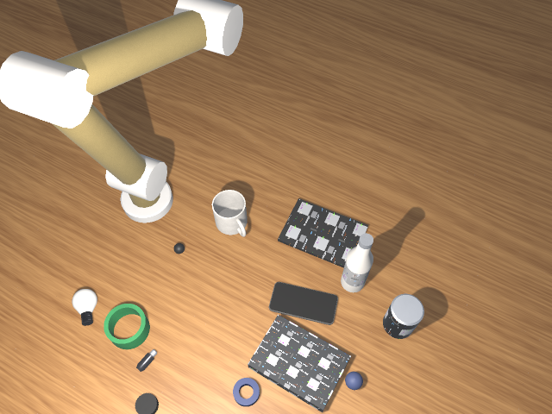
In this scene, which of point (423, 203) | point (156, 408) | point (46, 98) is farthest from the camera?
point (423, 203)

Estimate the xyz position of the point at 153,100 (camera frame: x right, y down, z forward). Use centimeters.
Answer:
(-38.3, -33.2, 160.5)

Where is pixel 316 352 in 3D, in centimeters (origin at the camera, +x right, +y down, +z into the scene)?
(9.3, 33.1, 117.4)

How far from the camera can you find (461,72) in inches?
65.61

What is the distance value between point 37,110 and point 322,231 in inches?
29.74

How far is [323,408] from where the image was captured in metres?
1.11

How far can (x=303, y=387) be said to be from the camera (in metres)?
1.13

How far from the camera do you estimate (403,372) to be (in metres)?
1.18

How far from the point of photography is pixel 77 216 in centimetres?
139.2

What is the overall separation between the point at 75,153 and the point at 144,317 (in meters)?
0.58

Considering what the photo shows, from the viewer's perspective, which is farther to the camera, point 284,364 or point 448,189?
point 448,189

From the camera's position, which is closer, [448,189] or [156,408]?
[156,408]

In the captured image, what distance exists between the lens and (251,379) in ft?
3.79

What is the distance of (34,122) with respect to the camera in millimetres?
1560

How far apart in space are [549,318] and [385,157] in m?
0.59

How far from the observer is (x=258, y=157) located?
58.79 inches

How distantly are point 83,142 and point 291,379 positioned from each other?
669 mm

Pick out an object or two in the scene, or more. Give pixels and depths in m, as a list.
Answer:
- book (321,232): 1.356 m
- box (299,362): 1.162 m
